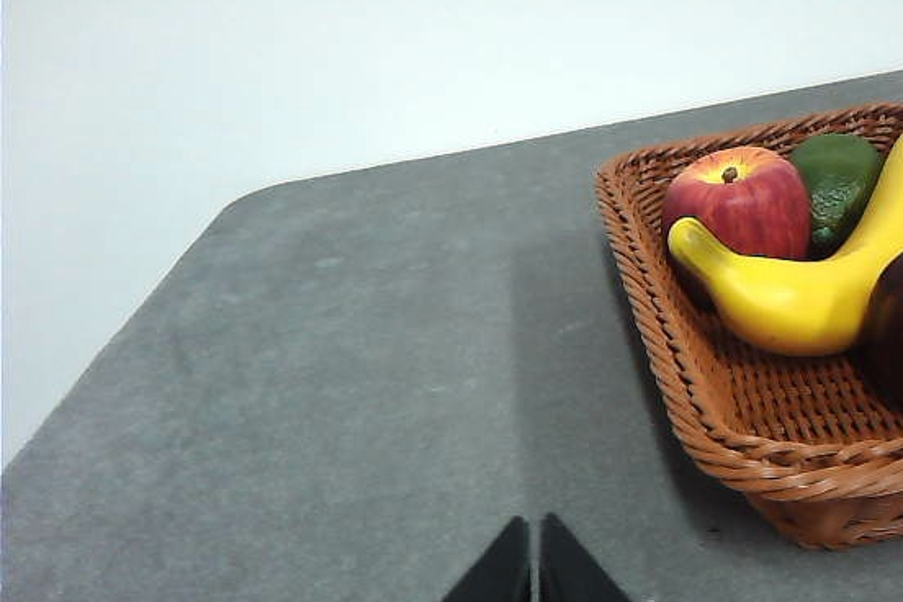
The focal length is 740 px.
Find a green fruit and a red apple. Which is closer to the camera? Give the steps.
Green fruit: at (838, 166), depth ≈ 37.1 cm
Red apple: at (746, 193), depth ≈ 33.0 cm
Depths: 33.0 < 37.1
Closer: red apple
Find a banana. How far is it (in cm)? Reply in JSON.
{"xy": [790, 308], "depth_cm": 29.4}
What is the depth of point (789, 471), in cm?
20.4
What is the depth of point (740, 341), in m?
0.343
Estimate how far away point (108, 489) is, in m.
0.346
